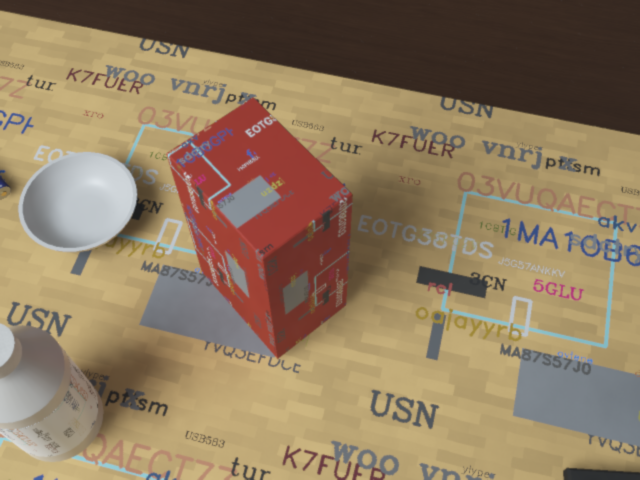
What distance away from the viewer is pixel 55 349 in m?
0.476

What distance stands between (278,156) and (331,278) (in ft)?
0.342

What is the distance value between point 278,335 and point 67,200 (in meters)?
0.225

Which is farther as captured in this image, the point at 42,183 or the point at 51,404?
the point at 42,183

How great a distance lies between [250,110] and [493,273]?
0.790 ft

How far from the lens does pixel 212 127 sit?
0.482 metres

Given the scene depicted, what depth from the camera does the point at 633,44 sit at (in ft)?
5.770

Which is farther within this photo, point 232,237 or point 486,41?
point 486,41

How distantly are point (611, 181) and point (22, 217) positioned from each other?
47.5 centimetres

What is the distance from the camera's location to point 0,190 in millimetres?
636

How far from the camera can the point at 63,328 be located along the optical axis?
59.0cm

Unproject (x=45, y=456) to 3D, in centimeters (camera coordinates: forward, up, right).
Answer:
(52.8, -14.5, -18.4)

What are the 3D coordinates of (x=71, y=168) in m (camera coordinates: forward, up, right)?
(0.641, 0.058, -0.203)

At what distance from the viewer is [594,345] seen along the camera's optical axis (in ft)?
1.908

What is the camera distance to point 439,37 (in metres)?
1.771

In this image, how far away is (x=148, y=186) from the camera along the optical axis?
0.651 m

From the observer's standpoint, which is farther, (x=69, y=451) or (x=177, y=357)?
(x=177, y=357)
